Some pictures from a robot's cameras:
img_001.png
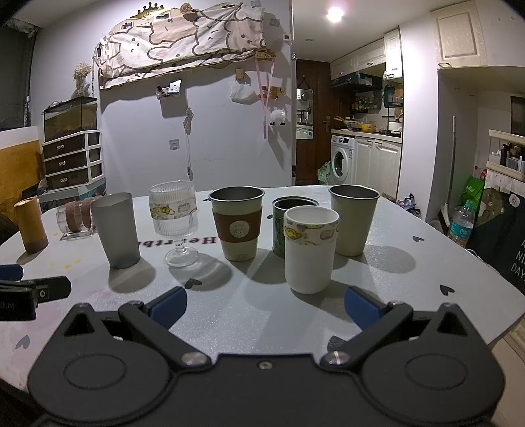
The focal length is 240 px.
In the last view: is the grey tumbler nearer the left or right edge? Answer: left
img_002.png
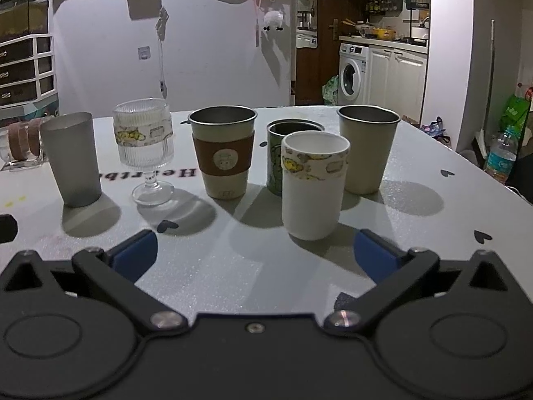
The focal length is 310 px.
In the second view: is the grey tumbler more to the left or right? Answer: left
